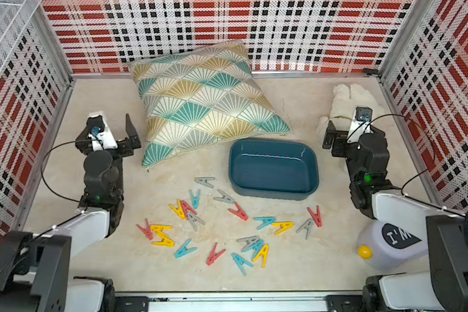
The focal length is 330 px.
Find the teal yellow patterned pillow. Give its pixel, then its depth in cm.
(198, 98), 95.9 cm
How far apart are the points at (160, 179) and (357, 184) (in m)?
0.536
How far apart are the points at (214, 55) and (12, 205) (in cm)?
73.9
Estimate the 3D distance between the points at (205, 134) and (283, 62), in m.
0.522
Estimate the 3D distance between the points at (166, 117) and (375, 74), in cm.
82.8
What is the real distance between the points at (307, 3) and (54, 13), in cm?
81.6
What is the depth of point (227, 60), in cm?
106.4
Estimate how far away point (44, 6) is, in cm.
105.8
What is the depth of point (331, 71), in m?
1.275
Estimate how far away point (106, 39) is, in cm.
117.8
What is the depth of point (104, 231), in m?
0.636
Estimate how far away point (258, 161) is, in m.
1.006
